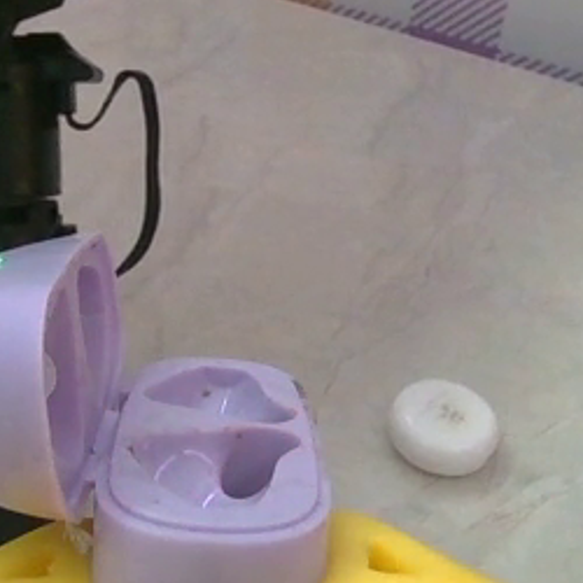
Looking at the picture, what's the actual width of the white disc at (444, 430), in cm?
4.8 cm.
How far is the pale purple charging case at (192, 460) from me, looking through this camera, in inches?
3.4 in.
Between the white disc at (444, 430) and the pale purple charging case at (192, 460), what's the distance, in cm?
34.2 cm.
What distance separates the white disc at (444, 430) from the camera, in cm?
40.4 cm.
